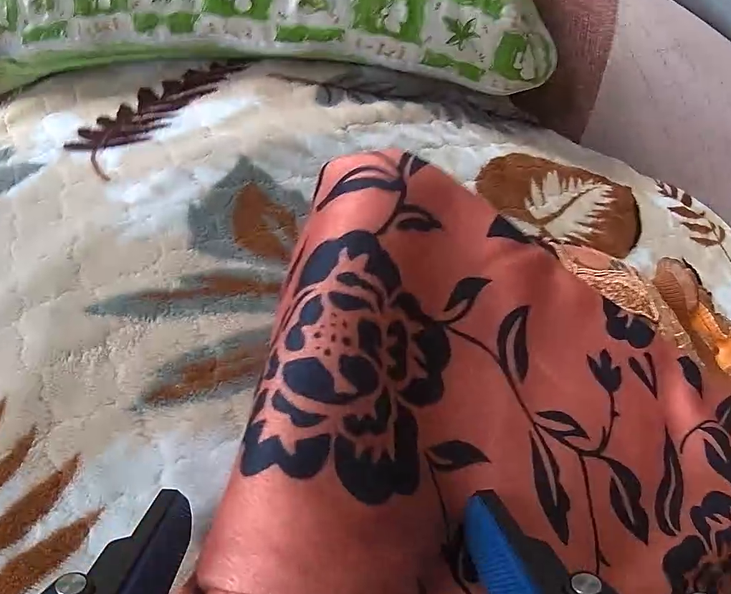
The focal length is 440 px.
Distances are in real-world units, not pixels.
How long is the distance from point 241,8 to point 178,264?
18.6 centimetres

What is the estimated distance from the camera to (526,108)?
38.1cm

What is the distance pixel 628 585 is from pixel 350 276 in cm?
13.3

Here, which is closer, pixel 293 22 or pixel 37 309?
pixel 37 309

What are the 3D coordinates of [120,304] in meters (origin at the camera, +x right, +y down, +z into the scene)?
(-0.091, 0.000, 0.148)

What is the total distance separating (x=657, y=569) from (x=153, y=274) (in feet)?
0.717

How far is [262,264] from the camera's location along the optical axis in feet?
0.568

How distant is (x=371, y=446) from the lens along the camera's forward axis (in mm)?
98

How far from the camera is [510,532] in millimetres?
87

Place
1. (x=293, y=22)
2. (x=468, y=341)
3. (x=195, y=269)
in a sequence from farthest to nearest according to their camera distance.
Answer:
(x=293, y=22) → (x=195, y=269) → (x=468, y=341)

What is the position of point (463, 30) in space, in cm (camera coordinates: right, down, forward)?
(6.6, -17.6, 24.4)

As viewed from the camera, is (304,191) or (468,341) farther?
(304,191)

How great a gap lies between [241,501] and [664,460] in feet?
0.507

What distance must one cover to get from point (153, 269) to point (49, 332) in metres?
0.048

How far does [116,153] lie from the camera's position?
212mm

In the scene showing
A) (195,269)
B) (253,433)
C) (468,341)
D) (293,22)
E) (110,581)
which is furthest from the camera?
(293,22)

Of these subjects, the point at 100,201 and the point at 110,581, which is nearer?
the point at 110,581

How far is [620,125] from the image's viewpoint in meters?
0.353

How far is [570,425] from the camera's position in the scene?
0.437 feet

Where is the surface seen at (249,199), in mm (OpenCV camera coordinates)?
(-52, -46, 195)

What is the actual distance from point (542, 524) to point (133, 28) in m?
0.344

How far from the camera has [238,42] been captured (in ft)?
0.821

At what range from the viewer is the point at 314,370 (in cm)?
10.1
